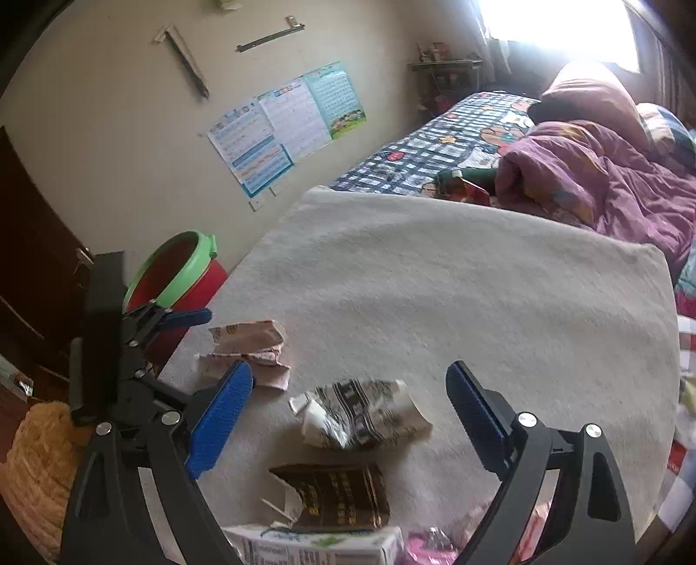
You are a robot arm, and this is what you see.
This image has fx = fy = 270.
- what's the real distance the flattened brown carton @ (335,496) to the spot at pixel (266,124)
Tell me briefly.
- roughly 1803 millimetres
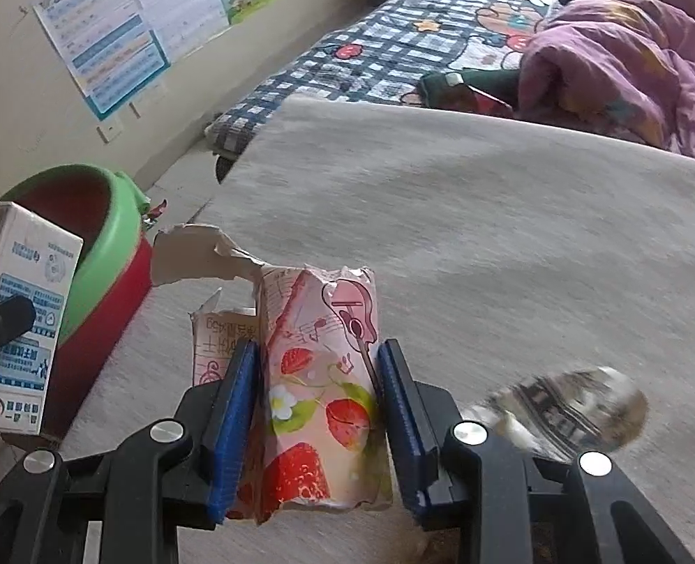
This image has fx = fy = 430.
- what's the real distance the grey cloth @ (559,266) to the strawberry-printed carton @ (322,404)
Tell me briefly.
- roughly 202 millimetres
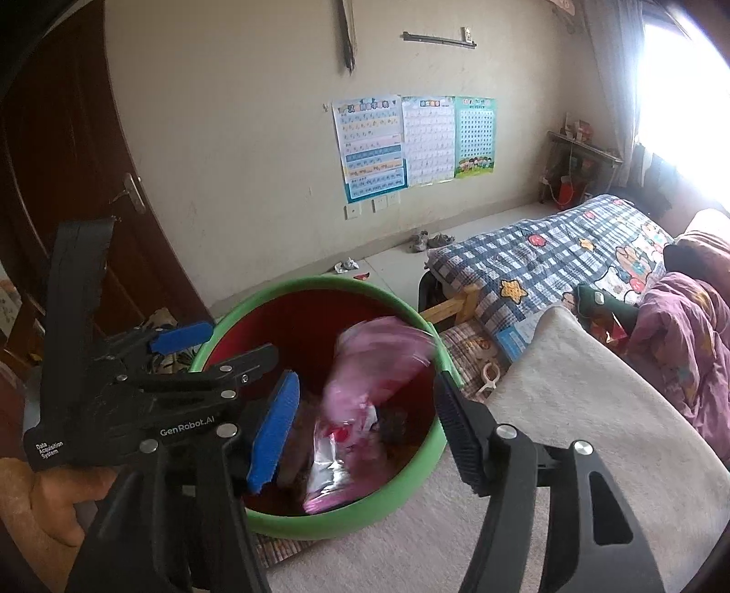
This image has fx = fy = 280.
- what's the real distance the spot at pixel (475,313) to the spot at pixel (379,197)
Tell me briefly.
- roughly 1013 millimetres
